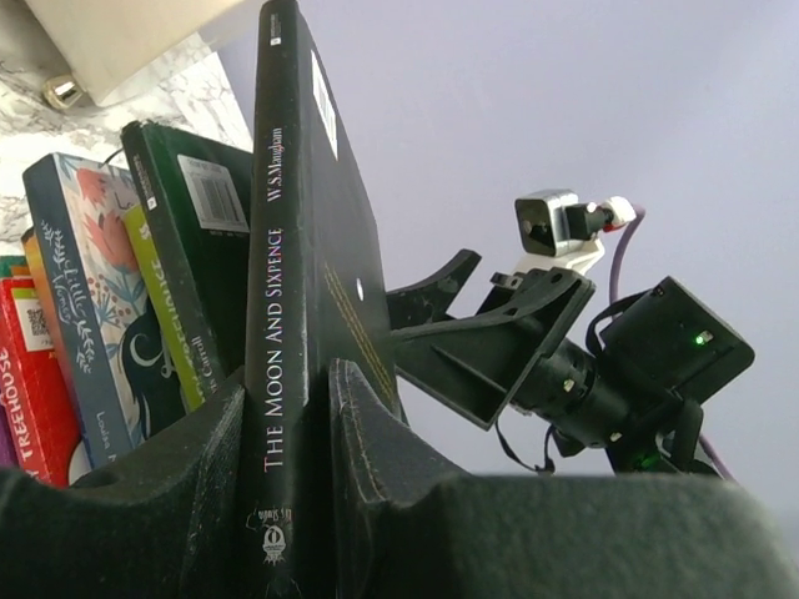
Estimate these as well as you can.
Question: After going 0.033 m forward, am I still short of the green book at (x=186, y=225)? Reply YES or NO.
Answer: YES

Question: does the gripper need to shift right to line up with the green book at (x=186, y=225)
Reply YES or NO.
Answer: NO

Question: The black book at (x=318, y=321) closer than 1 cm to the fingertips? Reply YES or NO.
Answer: NO

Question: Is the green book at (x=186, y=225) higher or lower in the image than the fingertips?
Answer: higher

